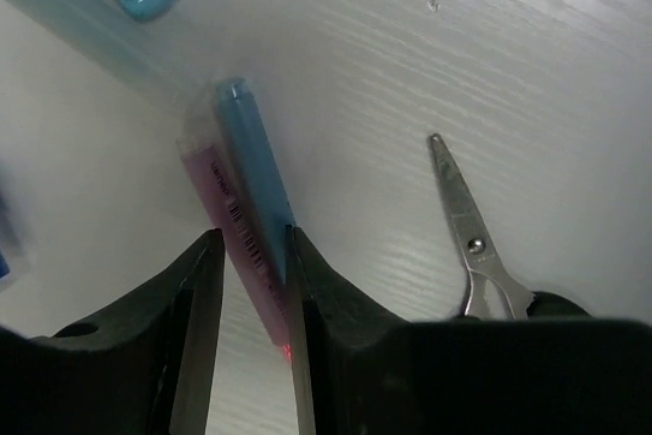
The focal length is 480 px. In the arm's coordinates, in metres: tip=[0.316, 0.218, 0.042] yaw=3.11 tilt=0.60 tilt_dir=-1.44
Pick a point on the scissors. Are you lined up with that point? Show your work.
Scissors: pixel (525, 304)
Spot straight below the gripper: (257, 227)
Offset right in the image ≈ 0.091 m
Offset up in the image ≈ -0.027 m
Image right, in the arm's axes = (cos(yaw), sin(yaw)) = (cos(3.11), sin(3.11)) = (-1.000, 0.032)
Image up, in the arm's axes = (-sin(yaw), cos(yaw)) = (-0.032, -1.000)
Move = offset right * image right + offset up * image up = 0.091 * (-1.000, 0.032) + (-0.027) * (-0.032, -1.000) = (-0.090, 0.030) m
New position = tip + move = (0.316, 0.218) + (-0.090, 0.030) = (0.226, 0.248) m
Length of the move = sqrt((-0.090)^2 + 0.030^2) = 0.095 m
Lined up (within 0.02 m)? 0.095 >= 0.02, so no
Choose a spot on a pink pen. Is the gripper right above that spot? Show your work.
Pink pen: pixel (202, 161)
Spot straight below the gripper: (257, 227)
Offset right in the image ≈ -0.018 m
Offset up in the image ≈ 0.021 m
Image right, in the arm's axes = (cos(yaw), sin(yaw)) = (cos(3.11), sin(3.11)) = (-1.000, 0.032)
Image up, in the arm's axes = (-sin(yaw), cos(yaw)) = (-0.032, -1.000)
Move = offset right * image right + offset up * image up = -0.018 * (-1.000, 0.032) + 0.021 * (-0.032, -1.000) = (0.017, -0.022) m
New position = tip + move = (0.316, 0.218) + (0.017, -0.022) = (0.333, 0.196) m
Length of the move = sqrt(0.017^2 + (-0.022)^2) = 0.028 m
Lined up (within 0.02 m)? 0.028 >= 0.02, so no
